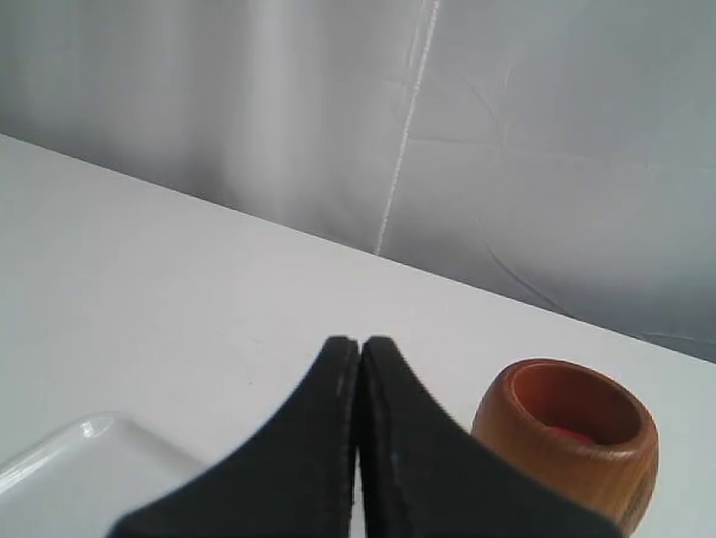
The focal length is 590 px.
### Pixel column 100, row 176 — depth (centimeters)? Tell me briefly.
Pixel column 100, row 176 sits about 90.1 cm away.

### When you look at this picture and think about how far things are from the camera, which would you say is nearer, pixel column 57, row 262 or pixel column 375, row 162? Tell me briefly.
That would be pixel column 57, row 262.

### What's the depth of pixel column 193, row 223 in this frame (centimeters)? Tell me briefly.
78.7 cm or so.

